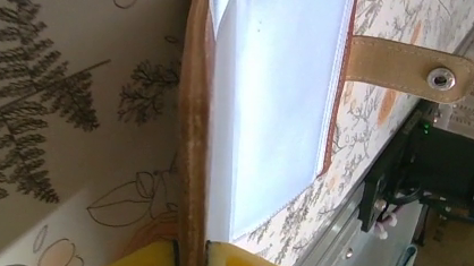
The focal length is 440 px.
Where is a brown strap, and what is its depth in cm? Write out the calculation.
Position in the image: (386, 63)
Edges: (406, 92), (416, 47)
Size in pixels = √((416 − 406)² + (92 − 47)²) = 46 px
Actual size ≈ 1.9 cm
Distance = focal length × actual size / size in pixels = 440 × 1.9 / 46 = 18.2 cm
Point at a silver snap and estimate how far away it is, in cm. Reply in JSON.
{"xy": [441, 78], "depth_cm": 16.8}
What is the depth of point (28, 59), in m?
0.09
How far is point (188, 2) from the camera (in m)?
0.12
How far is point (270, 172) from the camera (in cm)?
16.1
